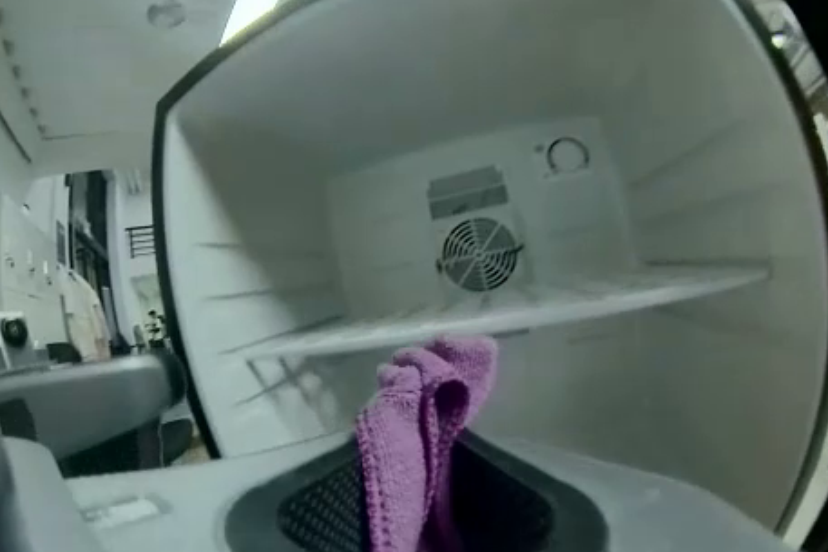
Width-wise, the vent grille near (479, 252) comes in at 3 inches.
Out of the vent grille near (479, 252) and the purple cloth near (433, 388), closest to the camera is the purple cloth.
